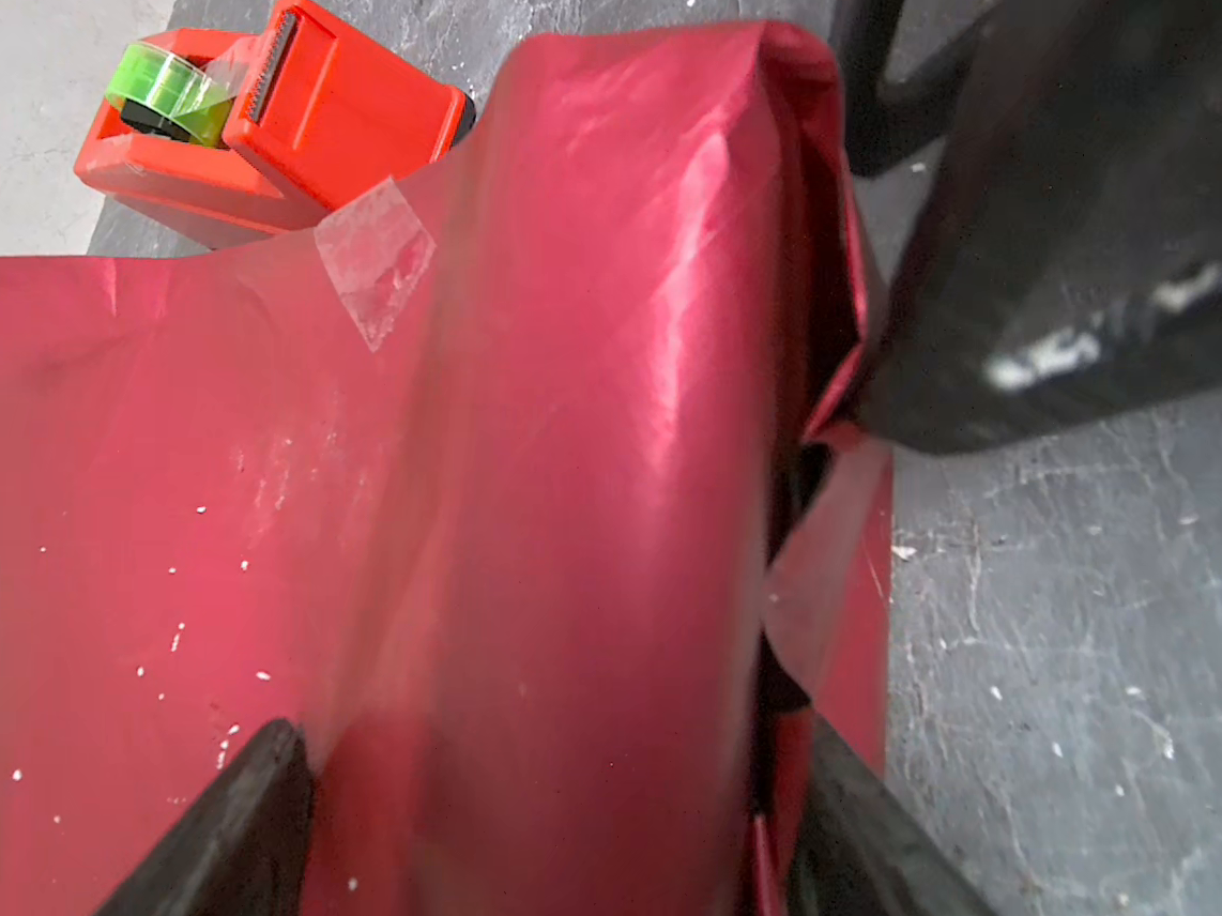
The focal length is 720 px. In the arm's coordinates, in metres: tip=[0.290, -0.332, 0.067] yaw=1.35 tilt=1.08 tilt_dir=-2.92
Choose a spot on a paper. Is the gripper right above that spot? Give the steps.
Paper: at (575, 420)
Going straight down, the gripper lands at: (539, 779)
Error right in the image ≈ 0.027 m
Error up in the image ≈ 0.033 m
Image right, in the arm's axes = (cos(yaw), sin(yaw)) = (cos(1.35), sin(1.35)) = (0.219, 0.976)
Image up, in the arm's axes = (-sin(yaw), cos(yaw)) = (-0.976, 0.219)
Move = error right * image right + error up * image up = 0.027 * (0.219, 0.976) + 0.033 * (-0.976, 0.219) = (-0.026, 0.034) m
Goal = tip + move = (0.290, -0.332) + (-0.026, 0.034) = (0.264, -0.298) m
Distance to move = sqrt((-0.026)^2 + 0.034^2) = 0.043 m
Lined up (within 0.02 m)? 0.043 >= 0.02, so no
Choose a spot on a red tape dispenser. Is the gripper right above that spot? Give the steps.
Red tape dispenser: at (284, 120)
Going straight down, the gripper lands at: (539, 779)
Error right in the image ≈ -0.083 m
Error up in the image ≈ 0.151 m
Image right, in the arm's axes = (cos(yaw), sin(yaw)) = (cos(1.35), sin(1.35)) = (0.219, 0.976)
Image up, in the arm's axes = (-sin(yaw), cos(yaw)) = (-0.976, 0.219)
Move = error right * image right + error up * image up = -0.083 * (0.219, 0.976) + 0.151 * (-0.976, 0.219) = (-0.166, -0.048) m
Goal = tip + move = (0.290, -0.332) + (-0.166, -0.048) = (0.124, -0.380) m
Distance to move = sqrt((-0.166)^2 + (-0.048)^2) = 0.173 m
Lined up (within 0.02 m)? 0.173 >= 0.02, so no
